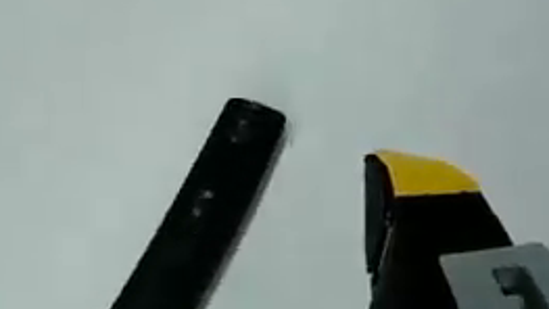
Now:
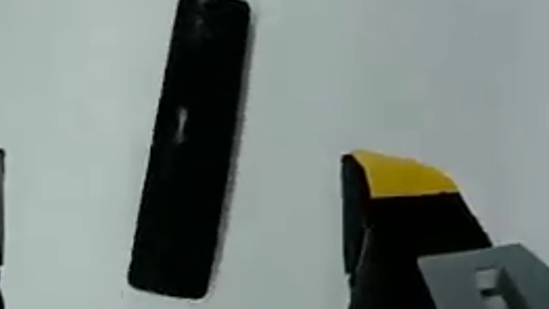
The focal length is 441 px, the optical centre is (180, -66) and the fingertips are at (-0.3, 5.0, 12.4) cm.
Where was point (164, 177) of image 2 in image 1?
[169, 241]
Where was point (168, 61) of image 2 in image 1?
[203, 148]
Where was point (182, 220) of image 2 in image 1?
[174, 280]
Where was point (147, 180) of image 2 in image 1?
[153, 240]
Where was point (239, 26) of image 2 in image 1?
[273, 132]
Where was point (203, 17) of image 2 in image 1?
[246, 120]
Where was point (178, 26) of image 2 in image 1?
[221, 122]
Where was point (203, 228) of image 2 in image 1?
[190, 292]
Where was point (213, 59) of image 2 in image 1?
[243, 156]
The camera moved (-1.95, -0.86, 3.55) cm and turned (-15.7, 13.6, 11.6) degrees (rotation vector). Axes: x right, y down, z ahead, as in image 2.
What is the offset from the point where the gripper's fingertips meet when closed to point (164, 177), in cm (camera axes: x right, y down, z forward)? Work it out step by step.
Same point in image 1: (169, 241)
Lens distortion: too large to triangulate
Depth ≈ 17.9 cm
Right of the camera ≈ -0.7 cm
Down from the camera ≈ 11.0 cm
Offset = (right, down, depth) - fingertips = (-0.7, 11.0, 17.9) - (-0.3, 5.0, 12.4) = (-0.4, 6.0, 5.5) cm
Between the fingers? no
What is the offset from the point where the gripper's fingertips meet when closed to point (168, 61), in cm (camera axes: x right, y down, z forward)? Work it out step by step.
Same point in image 1: (203, 148)
Lens distortion: too large to triangulate
Depth ≈ 20.8 cm
Right of the camera ≈ -0.6 cm
Down from the camera ≈ 6.2 cm
Offset = (right, down, depth) - fingertips = (-0.6, 6.2, 20.8) - (-0.3, 5.0, 12.4) = (-0.3, 1.2, 8.4) cm
Between the fingers? no
